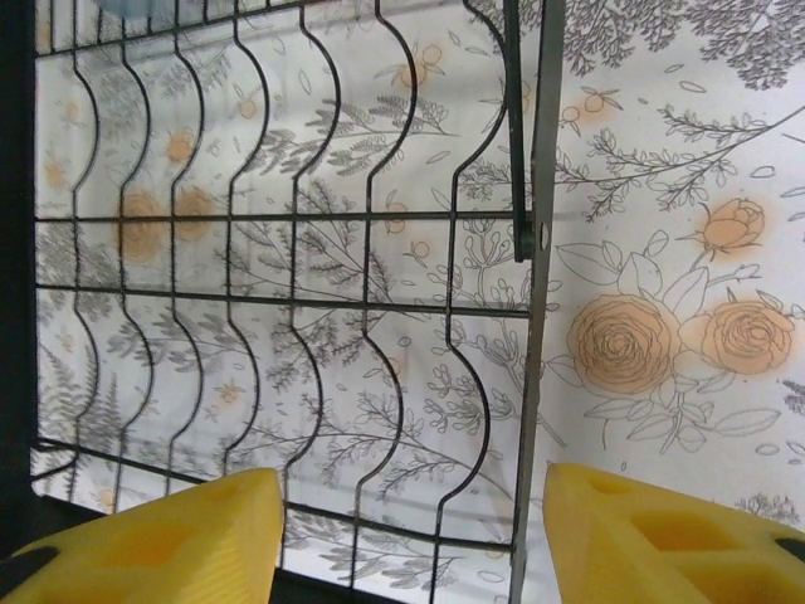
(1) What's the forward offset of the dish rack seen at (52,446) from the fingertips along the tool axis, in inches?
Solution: About 6.1 inches along the axis.
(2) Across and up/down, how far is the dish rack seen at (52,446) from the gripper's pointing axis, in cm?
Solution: Shift 20.9 centimeters left and 12.7 centimeters down.
